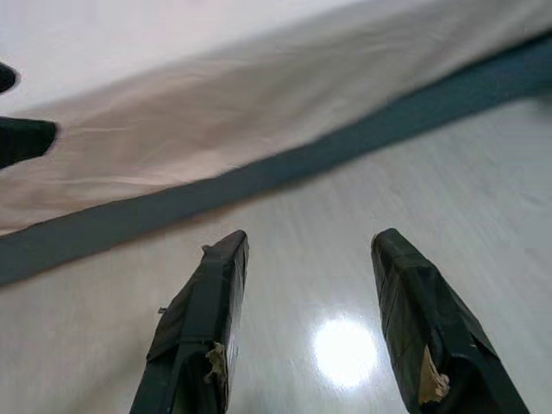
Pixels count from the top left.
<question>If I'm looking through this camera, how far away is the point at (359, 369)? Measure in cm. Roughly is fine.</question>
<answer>66 cm</answer>
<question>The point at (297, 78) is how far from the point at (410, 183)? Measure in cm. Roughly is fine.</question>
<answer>45 cm</answer>
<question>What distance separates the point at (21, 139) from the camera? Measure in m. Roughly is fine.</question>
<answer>0.25 m</answer>
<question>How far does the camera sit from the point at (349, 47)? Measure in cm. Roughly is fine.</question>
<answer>53 cm</answer>
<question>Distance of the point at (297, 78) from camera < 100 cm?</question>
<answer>yes</answer>
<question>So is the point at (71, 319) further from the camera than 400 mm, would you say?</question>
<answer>yes</answer>
